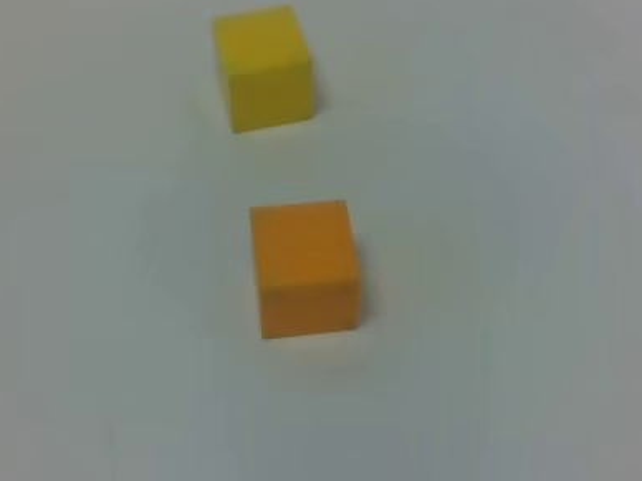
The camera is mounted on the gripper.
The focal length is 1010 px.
Can you see whether the spot at (618, 58) or the yellow block @ (263, 66) is farther from the camera? spot at (618, 58)
From this vantage point, how far off is the orange block @ (305, 270), in centimeters? Round it. Digits only. 39
Looking at this photo, what's the depth of the spot at (331, 185), in centimeters? Round it. Digits only. 47
